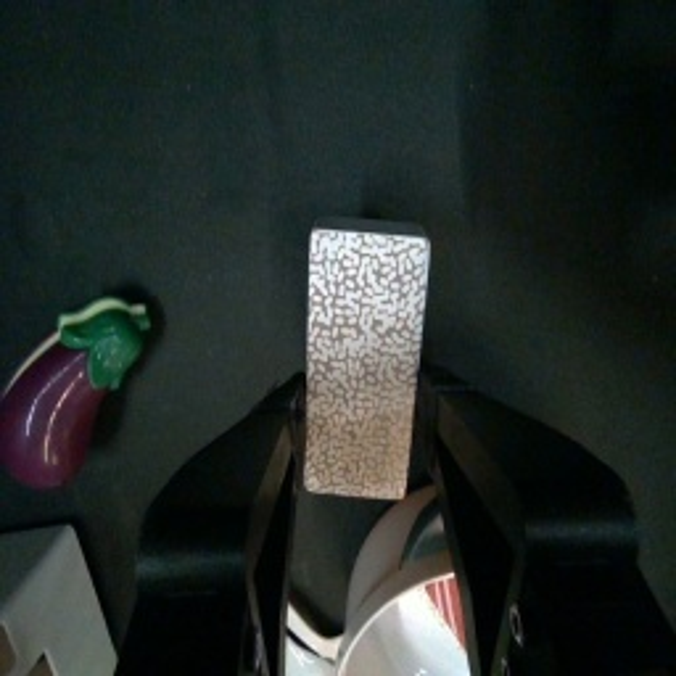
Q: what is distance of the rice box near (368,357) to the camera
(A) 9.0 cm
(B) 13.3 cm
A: B
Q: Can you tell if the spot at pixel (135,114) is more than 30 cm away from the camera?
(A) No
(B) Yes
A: A
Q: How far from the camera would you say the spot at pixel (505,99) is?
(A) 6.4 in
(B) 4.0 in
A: A
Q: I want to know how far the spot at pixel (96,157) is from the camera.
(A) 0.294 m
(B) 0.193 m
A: B
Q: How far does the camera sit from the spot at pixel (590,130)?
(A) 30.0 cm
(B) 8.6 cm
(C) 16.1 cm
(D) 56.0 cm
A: C
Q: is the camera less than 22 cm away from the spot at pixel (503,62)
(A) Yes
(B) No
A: A
